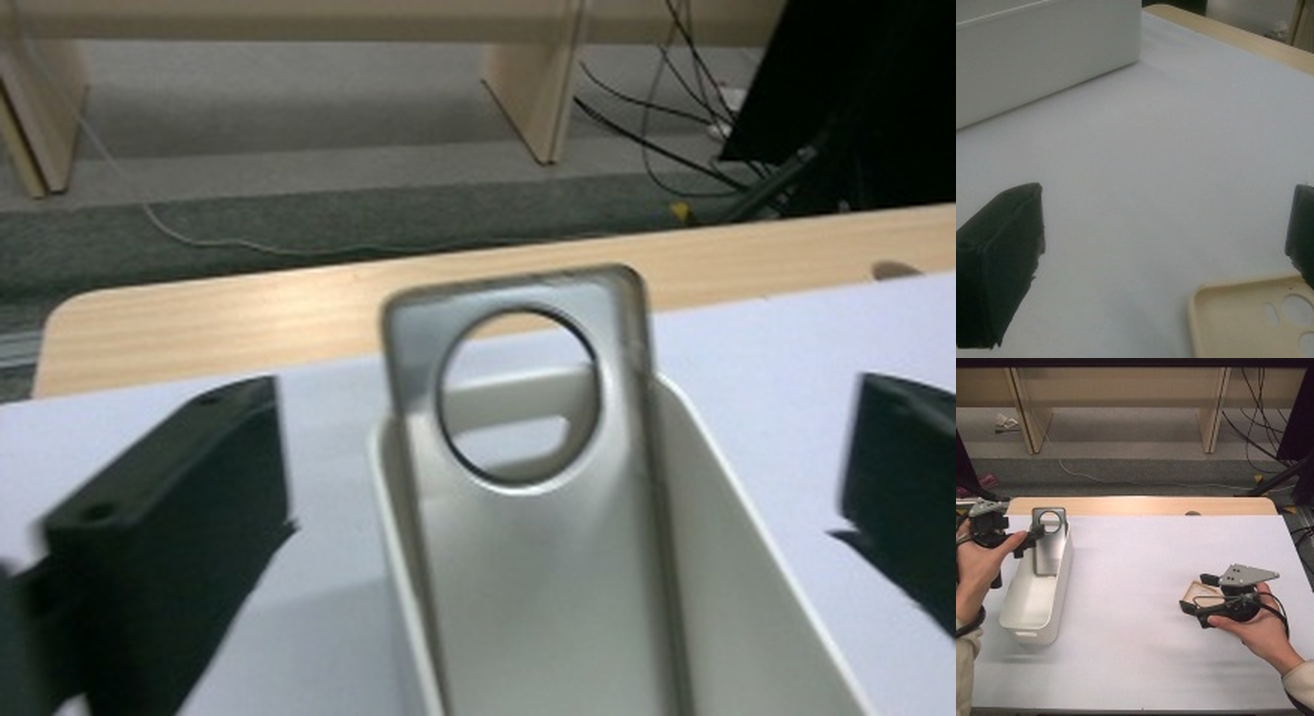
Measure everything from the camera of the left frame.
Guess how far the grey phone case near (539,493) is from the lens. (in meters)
Approx. 0.195 meters.
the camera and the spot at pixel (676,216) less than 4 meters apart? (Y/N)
Y.
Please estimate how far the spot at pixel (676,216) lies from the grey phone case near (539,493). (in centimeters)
Approx. 161.0 centimeters.
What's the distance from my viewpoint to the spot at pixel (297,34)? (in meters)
Approx. 1.430 meters.
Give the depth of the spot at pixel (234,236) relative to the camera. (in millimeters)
Approx. 1454 millimeters.
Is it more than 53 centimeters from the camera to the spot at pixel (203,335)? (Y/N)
N.
